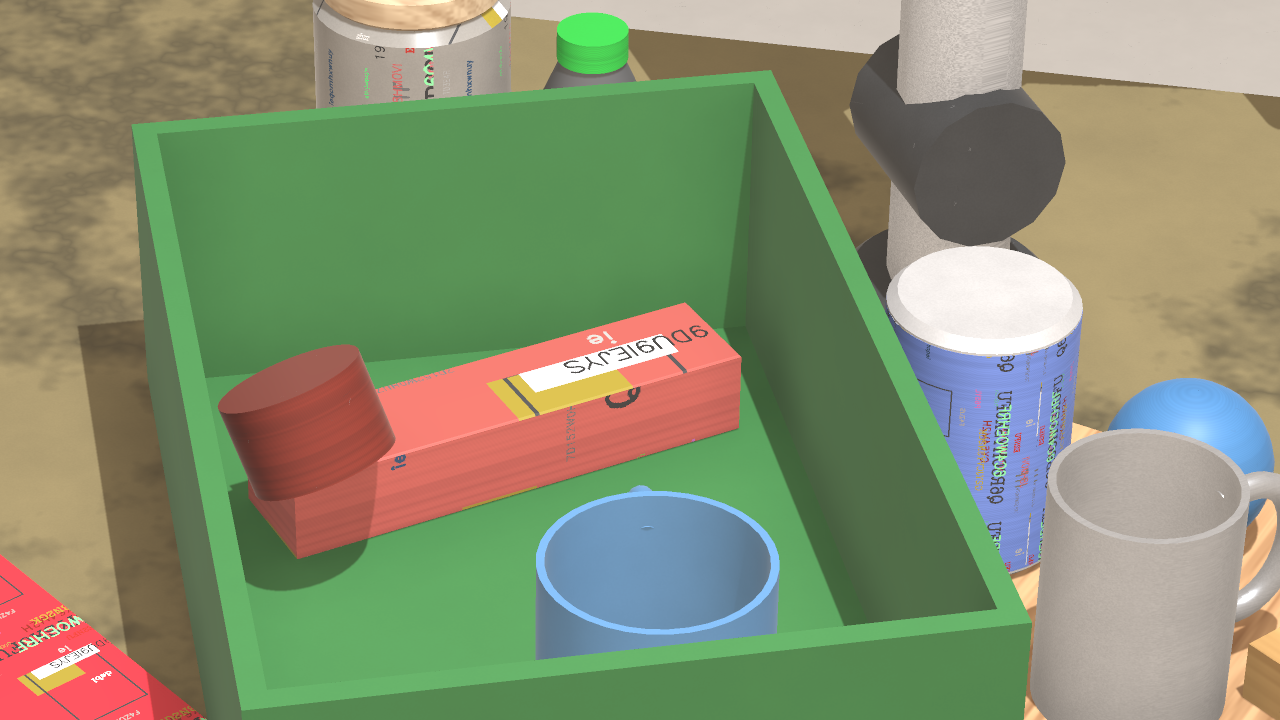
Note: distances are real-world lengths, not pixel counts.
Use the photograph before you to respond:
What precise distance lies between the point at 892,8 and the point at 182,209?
2.393m

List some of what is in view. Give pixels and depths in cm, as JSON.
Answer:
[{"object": "cylinder", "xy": [307, 423], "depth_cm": 144.1}]

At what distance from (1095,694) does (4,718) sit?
39.1 cm

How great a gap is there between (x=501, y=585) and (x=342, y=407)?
10.2 cm

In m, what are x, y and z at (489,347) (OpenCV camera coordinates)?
(-0.063, -0.005, 1.631)

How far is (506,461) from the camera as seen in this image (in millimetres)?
1533

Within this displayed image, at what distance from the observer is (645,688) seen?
1268mm

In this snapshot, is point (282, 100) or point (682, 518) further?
point (282, 100)

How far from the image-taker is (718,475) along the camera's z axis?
155.8 centimetres

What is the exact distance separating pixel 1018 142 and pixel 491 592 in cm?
28.1

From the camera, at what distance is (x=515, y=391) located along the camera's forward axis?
60.70 inches

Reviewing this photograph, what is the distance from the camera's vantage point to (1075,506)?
4.708ft

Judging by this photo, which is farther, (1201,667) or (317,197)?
(317,197)

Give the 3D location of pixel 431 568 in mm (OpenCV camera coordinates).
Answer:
(-80, 80, 1503)

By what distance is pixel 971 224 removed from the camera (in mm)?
1578

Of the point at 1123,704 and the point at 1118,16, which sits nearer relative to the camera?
the point at 1123,704

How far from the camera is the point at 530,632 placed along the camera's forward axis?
1.470 metres

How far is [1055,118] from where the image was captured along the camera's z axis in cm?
181.3
